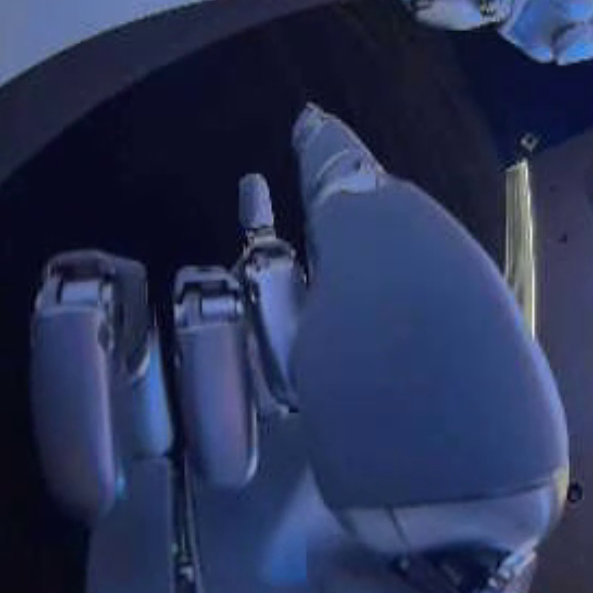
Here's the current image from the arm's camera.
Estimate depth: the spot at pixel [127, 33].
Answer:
About 182 millimetres.
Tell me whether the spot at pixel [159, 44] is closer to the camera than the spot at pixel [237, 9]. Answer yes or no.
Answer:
Yes.
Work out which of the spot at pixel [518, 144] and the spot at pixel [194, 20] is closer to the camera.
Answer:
The spot at pixel [194, 20].
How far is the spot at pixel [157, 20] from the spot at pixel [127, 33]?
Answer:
About 33 millimetres.
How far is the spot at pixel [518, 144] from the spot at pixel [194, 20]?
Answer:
About 2753 millimetres.
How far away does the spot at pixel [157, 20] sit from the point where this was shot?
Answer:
About 198 millimetres.
